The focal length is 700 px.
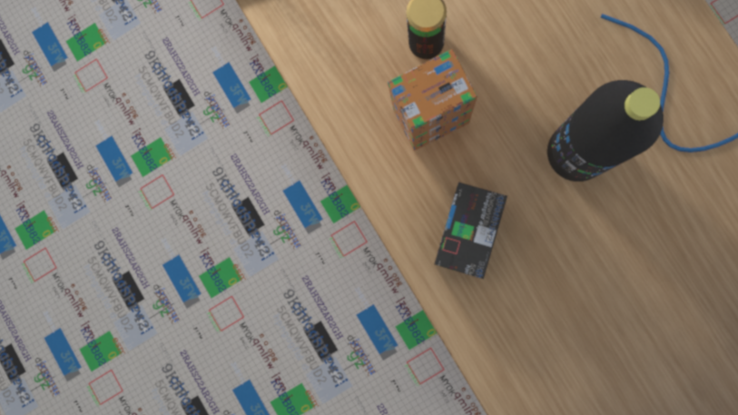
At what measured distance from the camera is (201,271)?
6.154 ft

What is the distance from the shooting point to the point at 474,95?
866 mm

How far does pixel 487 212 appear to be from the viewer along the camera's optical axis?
3.102ft

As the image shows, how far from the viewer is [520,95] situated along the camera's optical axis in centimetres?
102.9

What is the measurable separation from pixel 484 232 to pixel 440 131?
0.15m

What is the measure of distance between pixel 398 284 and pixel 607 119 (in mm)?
1132

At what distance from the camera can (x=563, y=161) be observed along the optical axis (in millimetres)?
939

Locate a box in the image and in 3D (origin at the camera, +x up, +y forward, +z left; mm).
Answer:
[432,99], at (134, 870, -79)

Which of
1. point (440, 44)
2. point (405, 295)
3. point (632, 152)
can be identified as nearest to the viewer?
point (632, 152)

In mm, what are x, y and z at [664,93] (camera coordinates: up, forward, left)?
(162, 1006, -423)

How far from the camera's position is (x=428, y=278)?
1.02 meters

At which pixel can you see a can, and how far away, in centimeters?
[426, 24], 91.2 centimeters

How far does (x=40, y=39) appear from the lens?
1968 millimetres

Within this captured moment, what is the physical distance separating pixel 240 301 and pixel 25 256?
620 mm

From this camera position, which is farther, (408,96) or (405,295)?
(405,295)

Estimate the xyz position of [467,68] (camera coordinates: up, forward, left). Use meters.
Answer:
(0.206, 1.039, -0.145)

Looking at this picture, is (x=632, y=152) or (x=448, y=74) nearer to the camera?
(x=632, y=152)

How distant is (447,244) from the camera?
37.26 inches

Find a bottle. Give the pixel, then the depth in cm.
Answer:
(606,131), 76.0 cm

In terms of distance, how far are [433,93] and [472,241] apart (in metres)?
0.21
